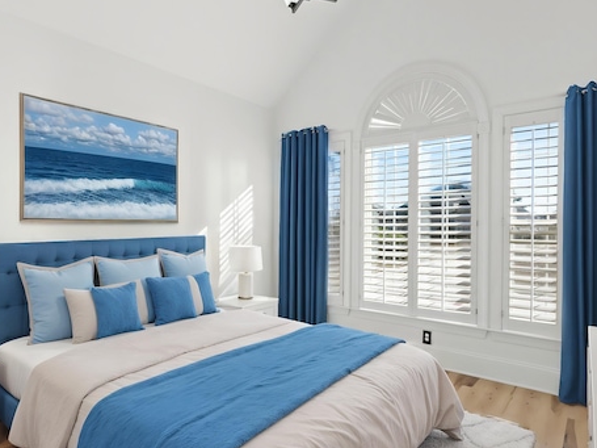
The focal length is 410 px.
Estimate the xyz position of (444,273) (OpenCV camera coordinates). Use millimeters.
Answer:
(1304, 447, 3696)

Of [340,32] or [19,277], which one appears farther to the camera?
[340,32]

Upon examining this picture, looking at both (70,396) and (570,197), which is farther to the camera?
(570,197)

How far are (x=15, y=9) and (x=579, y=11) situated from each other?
13.2 ft

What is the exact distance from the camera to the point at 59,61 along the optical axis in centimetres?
307

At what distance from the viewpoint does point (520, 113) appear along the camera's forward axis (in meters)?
3.33

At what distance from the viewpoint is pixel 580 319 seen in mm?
2991

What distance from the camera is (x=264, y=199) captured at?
4.86 m

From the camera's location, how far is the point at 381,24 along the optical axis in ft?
13.4

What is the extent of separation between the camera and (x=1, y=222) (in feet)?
9.17

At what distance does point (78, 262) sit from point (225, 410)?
1.99 metres

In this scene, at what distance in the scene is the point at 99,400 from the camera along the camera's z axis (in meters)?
1.77

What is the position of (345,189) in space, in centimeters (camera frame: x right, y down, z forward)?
(50, -36, 436)

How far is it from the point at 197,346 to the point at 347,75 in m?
3.16

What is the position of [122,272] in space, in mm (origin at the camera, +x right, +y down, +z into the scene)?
(-1320, 365, 3099)

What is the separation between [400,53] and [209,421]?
3636 mm

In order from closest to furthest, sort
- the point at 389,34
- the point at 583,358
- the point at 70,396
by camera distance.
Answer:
the point at 70,396
the point at 583,358
the point at 389,34

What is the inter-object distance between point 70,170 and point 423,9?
3332mm

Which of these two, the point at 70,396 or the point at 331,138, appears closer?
the point at 70,396

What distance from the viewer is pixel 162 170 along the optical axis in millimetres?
3754

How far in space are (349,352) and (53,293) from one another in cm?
194

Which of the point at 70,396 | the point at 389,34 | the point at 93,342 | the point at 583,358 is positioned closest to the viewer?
the point at 70,396

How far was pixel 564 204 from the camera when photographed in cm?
305
